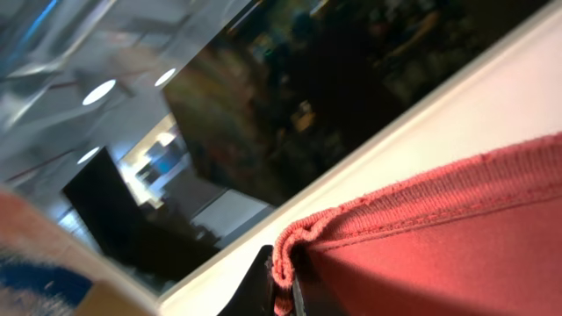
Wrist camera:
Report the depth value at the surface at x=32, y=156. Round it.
2.9 m
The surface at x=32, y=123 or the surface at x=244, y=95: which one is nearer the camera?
the surface at x=244, y=95
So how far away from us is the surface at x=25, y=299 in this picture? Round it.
0.6 m
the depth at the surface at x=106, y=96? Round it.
2.7 m
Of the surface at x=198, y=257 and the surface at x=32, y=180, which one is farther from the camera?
the surface at x=32, y=180
